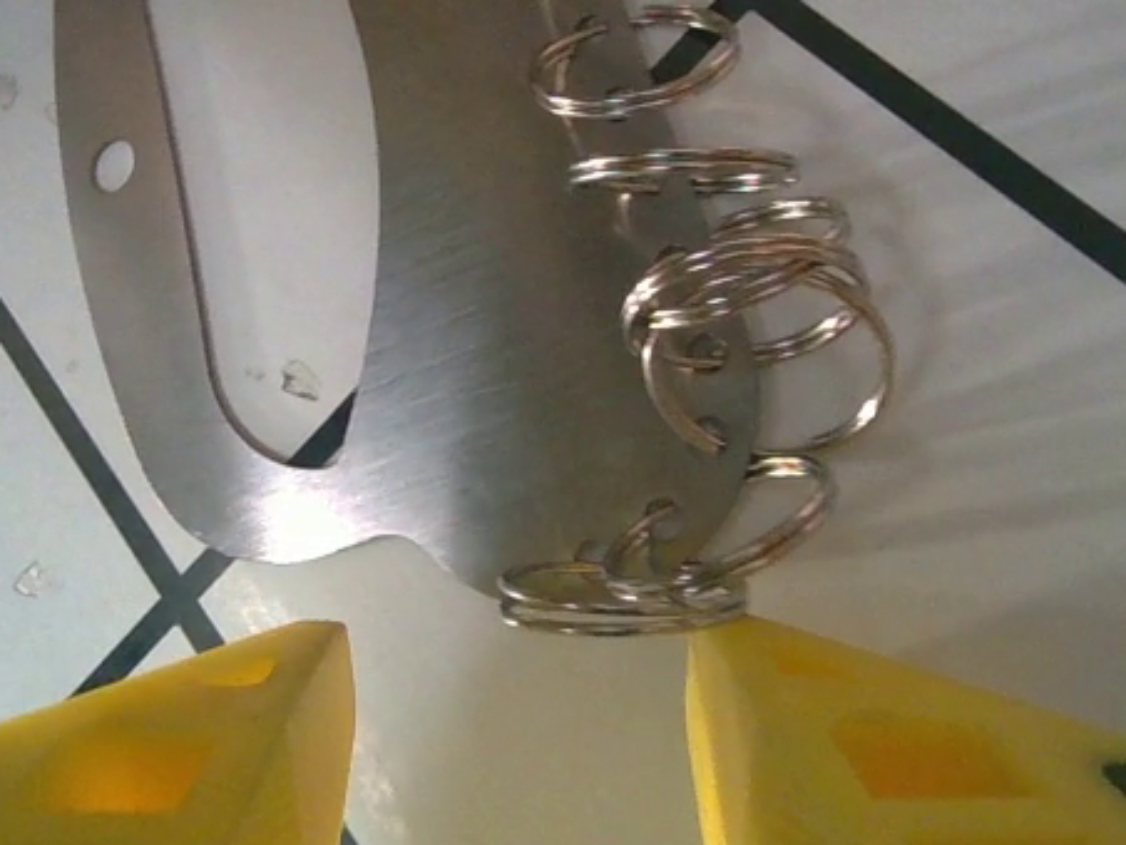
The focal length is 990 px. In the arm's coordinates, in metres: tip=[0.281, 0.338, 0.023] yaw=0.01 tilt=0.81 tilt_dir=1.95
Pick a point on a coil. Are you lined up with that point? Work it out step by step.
Coil: at (774, 249)
Spot straight below the gripper: (557, 662)
Error right in the picture ≈ 0.026 m
Error up in the picture ≈ 0.041 m
Picture right, in the arm's axes = (cos(yaw), sin(yaw)) = (cos(0.01), sin(0.01)) = (1.000, 0.010)
Picture up, in the arm's axes = (-sin(yaw), cos(yaw)) = (-0.010, 1.000)
Move = error right × picture right + error up × picture up = 0.026 × (1.000, 0.010) + 0.041 × (-0.010, 1.000) = (0.026, 0.041) m
Target = tip + move = (0.281, 0.338) + (0.026, 0.041) = (0.307, 0.379) m
Length of the move = √(0.026² + 0.041²) = 0.049 m
Lined up (within 0.02 m)? 0.049 ≥ 0.02, so no
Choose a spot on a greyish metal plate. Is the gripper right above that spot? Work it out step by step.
Greyish metal plate: at (508, 441)
Spot straight below the gripper: (557, 662)
Error right in the picture ≈ -0.005 m
Error up in the picture ≈ 0.024 m
Picture right, in the arm's axes = (cos(yaw), sin(yaw)) = (cos(0.01), sin(0.01)) = (1.000, 0.010)
Picture up, in the arm's axes = (-sin(yaw), cos(yaw)) = (-0.010, 1.000)
Move = error right × picture right + error up × picture up = -0.005 × (1.000, 0.010) + 0.024 × (-0.010, 1.000) = (-0.005, 0.024) m
Target = tip + move = (0.281, 0.338) + (-0.005, 0.024) = (0.276, 0.362) m
Length of the move = √((-0.005)² + 0.024²) = 0.025 m
Lined up (within 0.02 m)? 0.025 ≥ 0.02, so no
